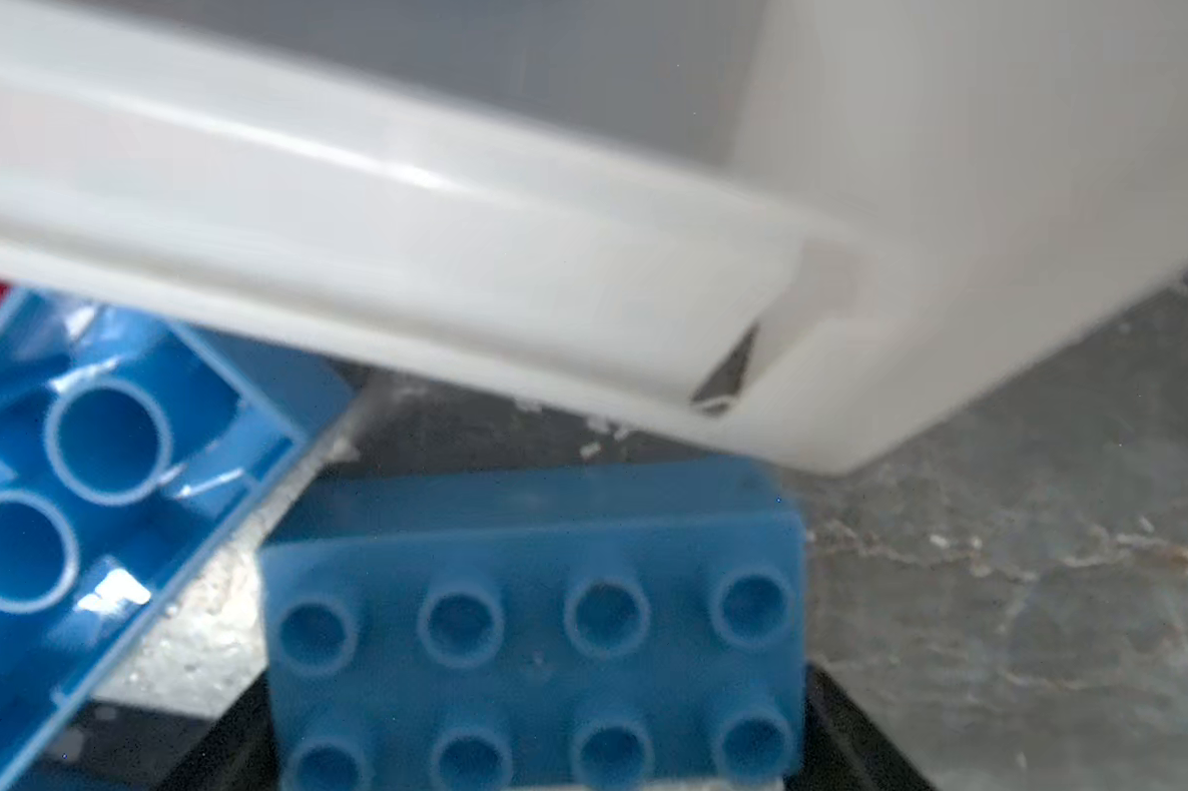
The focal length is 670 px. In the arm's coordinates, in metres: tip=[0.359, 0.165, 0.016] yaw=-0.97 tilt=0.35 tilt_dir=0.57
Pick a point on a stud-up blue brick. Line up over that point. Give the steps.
Stud-up blue brick: pixel (533, 632)
Going straight down, the gripper lands at: (546, 694)
Gap right in the image ≈ -0.002 m
Gap up in the image ≈ 0.018 m
Image right, in the arm's axes = (cos(yaw), sin(yaw)) = (cos(-0.97), sin(-0.97)) = (0.565, -0.825)
Image up, in the arm's axes = (-sin(yaw), cos(yaw)) = (0.825, 0.565)
Move = gap right × image right + gap up × image up = -0.002 × (0.565, -0.825) + 0.018 × (0.825, 0.565) = (0.014, 0.012) m
Target = tip + move = (0.359, 0.165) + (0.014, 0.012) = (0.373, 0.177) m
Length of the move = √(0.014² + 0.012²) = 0.018 m
Lined up already (within 0.02 m)? 0.018 < 0.02, so yes
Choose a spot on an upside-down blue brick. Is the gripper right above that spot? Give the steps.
Upside-down blue brick: pixel (2, 574)
Going straight down, the gripper lands at: (546, 694)
Gap right in the image ≈ -0.060 m
Gap up in the image ≈ 0.025 m
Image right, in the arm's axes = (cos(yaw), sin(yaw)) = (cos(-0.97), sin(-0.97)) = (0.565, -0.825)
Image up, in the arm's axes = (-sin(yaw), cos(yaw)) = (0.825, 0.565)
Move = gap right × image right + gap up × image up = -0.060 × (0.565, -0.825) + 0.025 × (0.825, 0.565) = (-0.013, 0.064) m
Target = tip + move = (0.359, 0.165) + (-0.013, 0.064) = (0.346, 0.229) m
Length of the move = √((-0.013)² + 0.064²) = 0.065 m
Lined up (within 0.02 m)? 0.065 ≥ 0.02, so no
